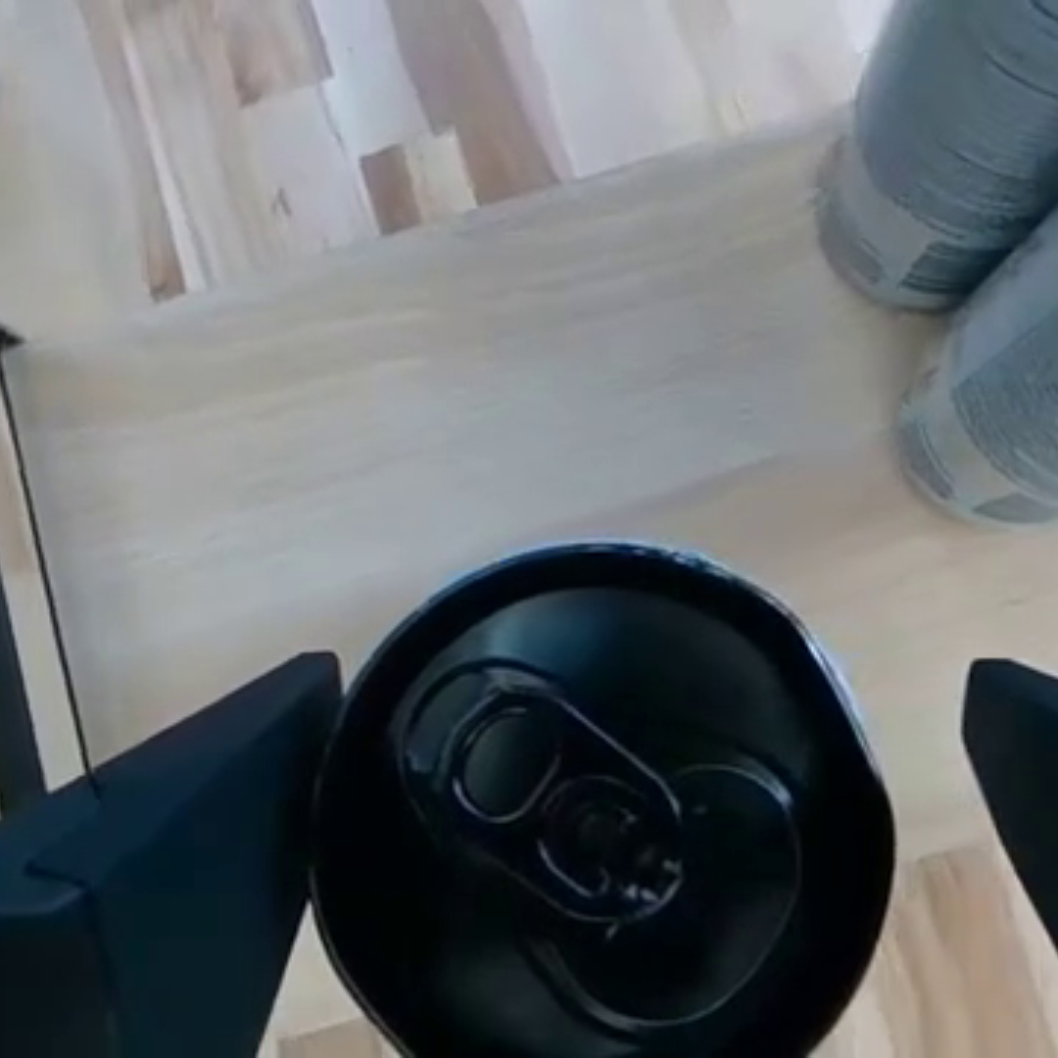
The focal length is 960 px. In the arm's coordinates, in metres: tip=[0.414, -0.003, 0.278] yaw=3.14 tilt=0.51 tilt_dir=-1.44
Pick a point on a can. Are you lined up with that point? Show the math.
Can: pixel (609, 800)
Spot straight below the gripper: (681, 690)
Gap right in the picture ≈ -0.007 m
Gap up in the picture ≈ -0.010 m
Picture right, in the arm's axes = (cos(yaw), sin(yaw)) = (cos(3.14), sin(3.14)) = (-1.000, 0.002)
Picture up, in the arm's axes = (-sin(yaw), cos(yaw)) = (-0.002, -1.000)
Move = gap right · picture right + gap up · picture up = -0.007 · (-1.000, 0.002) + (-0.010) · (-0.002, -1.000) = (0.007, 0.010) m
Goal = tip + move = (0.414, -0.003) + (0.007, 0.010) = (0.421, 0.007) m
Distance to move = √(0.007² + 0.010²) = 0.012 m
Lined up (within 0.02 m)? 0.012 < 0.02, so yes
